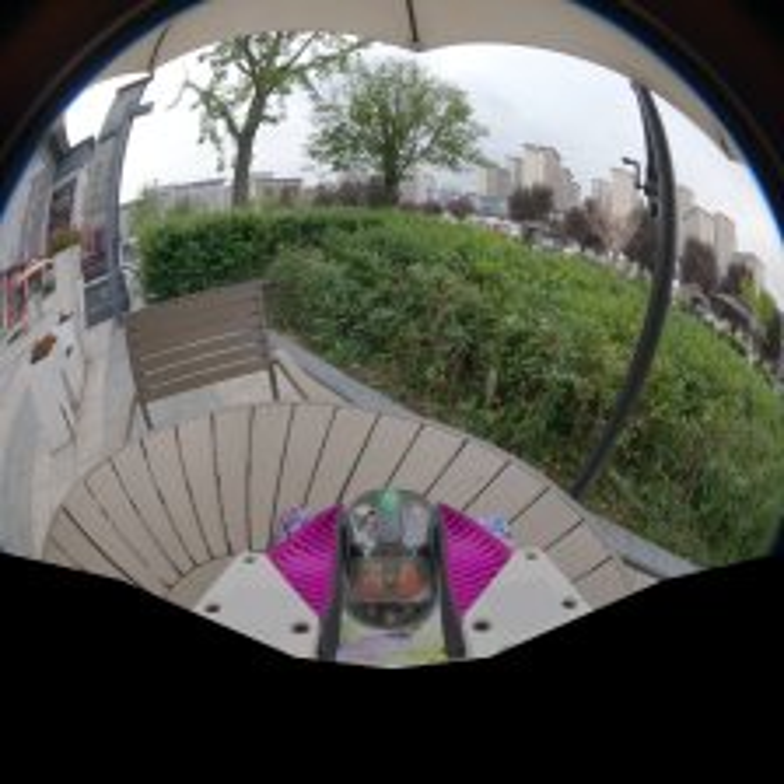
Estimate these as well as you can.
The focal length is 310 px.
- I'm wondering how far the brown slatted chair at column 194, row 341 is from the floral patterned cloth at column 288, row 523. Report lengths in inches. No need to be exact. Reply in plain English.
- approx 30 inches
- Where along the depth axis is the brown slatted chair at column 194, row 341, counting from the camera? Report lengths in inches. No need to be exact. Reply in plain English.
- The camera is 32 inches from the brown slatted chair at column 194, row 341.
